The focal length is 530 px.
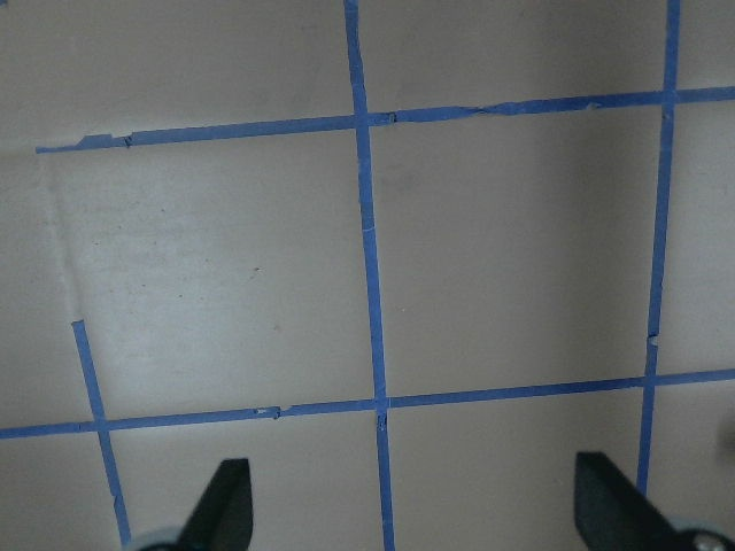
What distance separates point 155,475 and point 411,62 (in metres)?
0.416

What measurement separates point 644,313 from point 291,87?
1.131 feet

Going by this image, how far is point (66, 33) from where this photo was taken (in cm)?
38.6

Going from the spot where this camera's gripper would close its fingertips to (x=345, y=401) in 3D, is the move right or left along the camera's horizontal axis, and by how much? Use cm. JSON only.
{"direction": "left", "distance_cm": 3.3}

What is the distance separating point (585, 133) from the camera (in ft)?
1.358

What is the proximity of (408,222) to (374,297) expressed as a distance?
0.226ft

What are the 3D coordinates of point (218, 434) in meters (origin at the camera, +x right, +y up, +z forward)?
(-0.134, -0.141, 0.473)

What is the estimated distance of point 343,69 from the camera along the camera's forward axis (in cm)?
39.8

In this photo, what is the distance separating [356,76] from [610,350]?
0.312 meters

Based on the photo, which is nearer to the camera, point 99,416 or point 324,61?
point 324,61

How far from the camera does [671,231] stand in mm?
436

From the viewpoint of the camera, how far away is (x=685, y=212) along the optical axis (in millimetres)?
432

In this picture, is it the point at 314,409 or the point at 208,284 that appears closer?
the point at 208,284

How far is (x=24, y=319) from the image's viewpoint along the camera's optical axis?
1.448ft

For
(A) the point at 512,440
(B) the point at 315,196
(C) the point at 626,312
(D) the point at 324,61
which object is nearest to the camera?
(D) the point at 324,61

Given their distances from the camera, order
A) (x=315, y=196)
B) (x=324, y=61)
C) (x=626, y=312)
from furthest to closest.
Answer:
(x=626, y=312) → (x=315, y=196) → (x=324, y=61)

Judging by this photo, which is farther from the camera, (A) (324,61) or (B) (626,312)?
(B) (626,312)

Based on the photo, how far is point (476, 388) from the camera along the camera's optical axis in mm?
469

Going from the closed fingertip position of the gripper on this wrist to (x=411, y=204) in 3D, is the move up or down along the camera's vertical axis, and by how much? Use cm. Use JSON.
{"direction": "up", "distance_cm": 11.4}

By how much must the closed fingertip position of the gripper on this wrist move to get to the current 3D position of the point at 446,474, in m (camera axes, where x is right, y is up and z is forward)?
(0.058, -0.125, 0.330)

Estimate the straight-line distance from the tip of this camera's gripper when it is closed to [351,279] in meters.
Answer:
0.286

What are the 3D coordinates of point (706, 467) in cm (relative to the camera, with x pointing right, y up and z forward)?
(31.4, -17.9, 49.5)

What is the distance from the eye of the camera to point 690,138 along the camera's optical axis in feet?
1.366

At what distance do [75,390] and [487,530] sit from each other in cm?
39.6

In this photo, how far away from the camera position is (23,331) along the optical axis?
1.457ft

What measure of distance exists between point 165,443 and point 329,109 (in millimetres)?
321

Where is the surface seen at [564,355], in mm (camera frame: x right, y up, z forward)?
(168, -69, 463)
